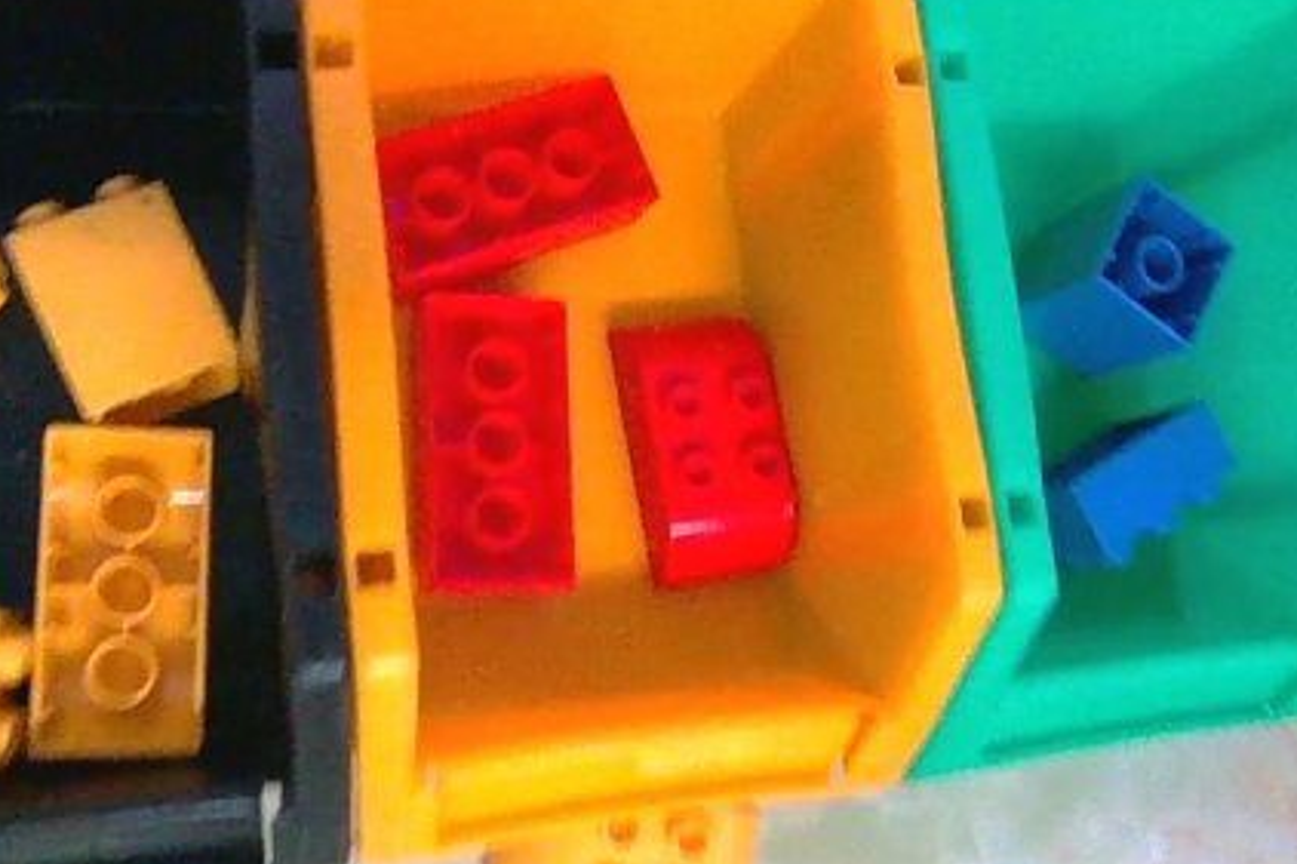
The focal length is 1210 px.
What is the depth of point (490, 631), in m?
0.276
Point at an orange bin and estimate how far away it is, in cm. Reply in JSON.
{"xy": [754, 35], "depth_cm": 26.8}
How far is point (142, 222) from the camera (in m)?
0.238
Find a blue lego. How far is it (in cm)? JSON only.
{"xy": [1117, 281], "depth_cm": 29.5}
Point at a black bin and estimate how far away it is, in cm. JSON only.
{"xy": [59, 23], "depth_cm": 23.3}
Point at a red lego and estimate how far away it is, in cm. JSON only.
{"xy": [524, 176], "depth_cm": 27.2}
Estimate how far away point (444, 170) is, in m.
0.265
